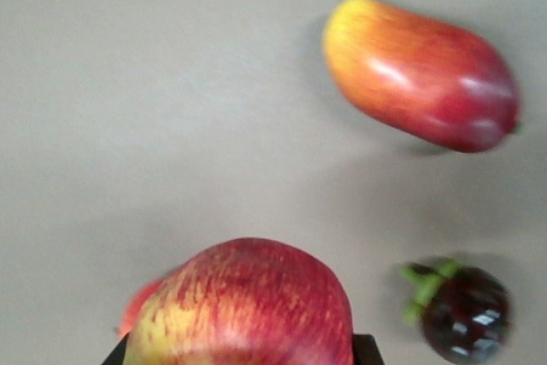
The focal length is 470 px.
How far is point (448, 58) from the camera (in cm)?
24.4
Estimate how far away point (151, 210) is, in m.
0.361
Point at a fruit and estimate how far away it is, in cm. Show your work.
Location: (415, 70)
Edges: (324, 36), (518, 113)
Size in the image = √((518 - 324)² + (113 - 36)²) = 209 px
True size ≈ 11.6 cm
Distance from the camera = focal length · true size / size in the image = 470 · 11.6 / 209 = 26.1 cm
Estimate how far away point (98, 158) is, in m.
0.358
